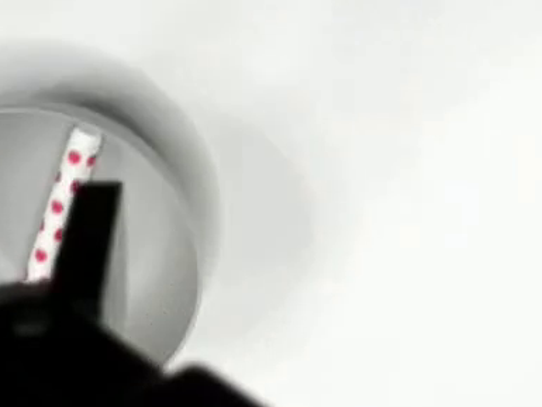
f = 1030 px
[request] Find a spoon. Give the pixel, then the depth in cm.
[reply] Not in this picture.
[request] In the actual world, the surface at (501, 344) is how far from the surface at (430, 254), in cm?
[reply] 6.7
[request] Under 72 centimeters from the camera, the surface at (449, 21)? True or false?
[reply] True.
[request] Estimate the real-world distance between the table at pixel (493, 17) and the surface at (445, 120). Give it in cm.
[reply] 5.9
